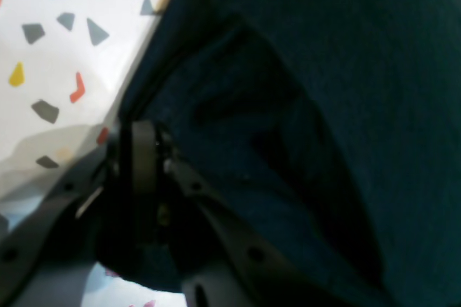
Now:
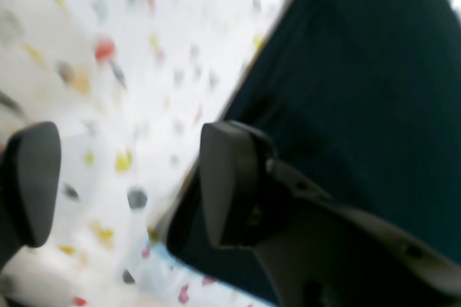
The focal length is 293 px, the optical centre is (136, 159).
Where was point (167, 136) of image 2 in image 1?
[25, 119]
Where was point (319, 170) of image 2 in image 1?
[278, 140]
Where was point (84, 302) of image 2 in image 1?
out of view
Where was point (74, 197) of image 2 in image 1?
out of view
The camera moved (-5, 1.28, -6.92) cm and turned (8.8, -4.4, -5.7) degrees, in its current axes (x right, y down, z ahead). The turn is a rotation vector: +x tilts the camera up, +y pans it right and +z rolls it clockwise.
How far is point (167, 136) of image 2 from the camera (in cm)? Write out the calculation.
Match in image 1: (25, 119)
Lens distortion: small
Without the rotation = (25, 119) rotated by (-8.8, 4.4, 5.7) degrees = (53, 155)
Parallax in x = 53 - 167 = -114 px
Pixels from centre = 53 - 136 = -83 px
Depth = (focal length * move right - pixels from centre * move ahead) / parallax = (293 * (-5) - (-83) * (-6.92)) / (-114) = (-1465 - 574.36) / (-114) = -2039.36 / (-114) = 17.9 cm
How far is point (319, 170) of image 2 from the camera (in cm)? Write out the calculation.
Match in image 1: (278, 140)
Lens distortion: small
Without the rotation = (278, 140) rotated by (-8.8, 4.4, 5.7) degrees = (307, 201)
Parallax in y = 201 - 170 = 31 px
Pixels from centre = 201 - 159 = 42 px
Depth = (focal length * move down - pixels from centre * move ahead) / parallax = (293 * 1.28 - 42 * (-6.92)) / 31 = (375.04 - (-290.64)) / 31 = 665.68 / 31 = 21.5 cm
